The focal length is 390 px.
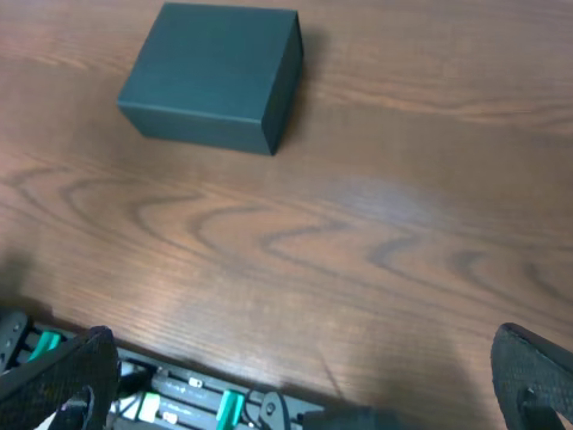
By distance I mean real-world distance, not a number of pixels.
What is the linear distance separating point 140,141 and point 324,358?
0.40m

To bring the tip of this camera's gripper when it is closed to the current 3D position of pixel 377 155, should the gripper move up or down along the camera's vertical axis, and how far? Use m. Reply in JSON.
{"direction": "up", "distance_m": 0.112}

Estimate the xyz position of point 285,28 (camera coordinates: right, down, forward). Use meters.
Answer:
(0.000, -0.244, 0.504)

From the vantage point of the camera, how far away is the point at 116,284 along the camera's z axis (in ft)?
1.63

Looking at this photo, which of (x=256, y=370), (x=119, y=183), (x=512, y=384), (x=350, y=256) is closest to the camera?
(x=512, y=384)

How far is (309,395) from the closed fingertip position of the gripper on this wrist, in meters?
0.36

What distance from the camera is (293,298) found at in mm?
455

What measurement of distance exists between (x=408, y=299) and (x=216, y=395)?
234mm

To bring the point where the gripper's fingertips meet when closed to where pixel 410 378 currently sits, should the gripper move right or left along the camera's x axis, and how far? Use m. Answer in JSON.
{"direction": "right", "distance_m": 0.128}

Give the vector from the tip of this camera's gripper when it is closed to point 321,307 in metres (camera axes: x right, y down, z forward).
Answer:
(0.038, 0.072, 0.352)

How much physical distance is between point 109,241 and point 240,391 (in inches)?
10.45

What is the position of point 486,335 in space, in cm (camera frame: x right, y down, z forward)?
(21.5, 12.9, 40.7)

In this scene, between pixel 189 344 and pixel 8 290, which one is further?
pixel 8 290

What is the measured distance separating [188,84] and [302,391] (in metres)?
0.39

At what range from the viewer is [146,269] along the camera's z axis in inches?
19.62

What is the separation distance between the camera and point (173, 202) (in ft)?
1.74

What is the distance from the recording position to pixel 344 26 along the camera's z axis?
23.70 inches

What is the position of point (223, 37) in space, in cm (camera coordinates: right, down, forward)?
(-8.3, -23.6, 51.5)

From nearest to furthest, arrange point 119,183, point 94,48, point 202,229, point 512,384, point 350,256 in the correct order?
1. point 512,384
2. point 350,256
3. point 202,229
4. point 119,183
5. point 94,48

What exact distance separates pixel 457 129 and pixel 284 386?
0.39 meters

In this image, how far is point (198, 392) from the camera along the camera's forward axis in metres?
0.41

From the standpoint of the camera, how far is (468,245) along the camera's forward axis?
17.54 inches

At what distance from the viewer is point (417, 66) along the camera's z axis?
1.815ft

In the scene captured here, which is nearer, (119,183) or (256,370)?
(256,370)

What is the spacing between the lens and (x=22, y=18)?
729 mm

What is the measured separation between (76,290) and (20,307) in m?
0.08

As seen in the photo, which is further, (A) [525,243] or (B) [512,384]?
(A) [525,243]
